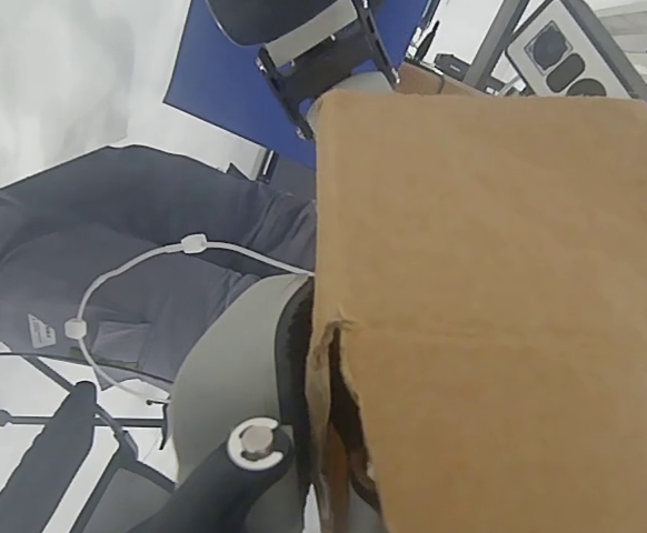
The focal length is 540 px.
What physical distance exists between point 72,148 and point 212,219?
511mm

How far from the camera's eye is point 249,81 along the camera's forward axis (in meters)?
0.563

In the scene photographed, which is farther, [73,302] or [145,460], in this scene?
[145,460]

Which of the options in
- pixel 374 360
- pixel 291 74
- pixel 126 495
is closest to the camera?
pixel 374 360

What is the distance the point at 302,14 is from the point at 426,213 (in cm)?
14.6

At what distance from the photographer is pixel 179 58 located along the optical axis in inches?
21.07

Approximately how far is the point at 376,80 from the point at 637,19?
750.4 centimetres

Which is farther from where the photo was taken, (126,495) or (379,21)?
(126,495)

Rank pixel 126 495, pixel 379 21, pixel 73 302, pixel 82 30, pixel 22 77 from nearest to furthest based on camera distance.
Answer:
1. pixel 22 77
2. pixel 82 30
3. pixel 379 21
4. pixel 73 302
5. pixel 126 495

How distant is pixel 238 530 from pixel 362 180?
0.065 m

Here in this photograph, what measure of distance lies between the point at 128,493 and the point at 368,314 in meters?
1.920

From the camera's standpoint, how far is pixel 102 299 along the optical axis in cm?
71.6

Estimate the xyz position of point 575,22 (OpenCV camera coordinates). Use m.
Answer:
(0.108, -0.105, 0.236)

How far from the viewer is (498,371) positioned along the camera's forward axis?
7.6 centimetres

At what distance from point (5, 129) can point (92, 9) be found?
0.317 ft

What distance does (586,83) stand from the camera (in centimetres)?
23.4

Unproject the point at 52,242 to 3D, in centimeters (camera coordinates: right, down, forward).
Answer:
(-37.4, -3.3, 74.1)

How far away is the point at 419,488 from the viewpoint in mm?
65

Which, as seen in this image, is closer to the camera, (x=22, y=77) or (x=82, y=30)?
(x=22, y=77)

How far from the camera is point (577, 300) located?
8.5 centimetres

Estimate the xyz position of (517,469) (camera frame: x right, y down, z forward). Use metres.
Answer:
(0.026, 0.027, 0.067)

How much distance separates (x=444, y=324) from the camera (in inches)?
3.18

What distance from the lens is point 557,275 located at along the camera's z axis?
88 millimetres
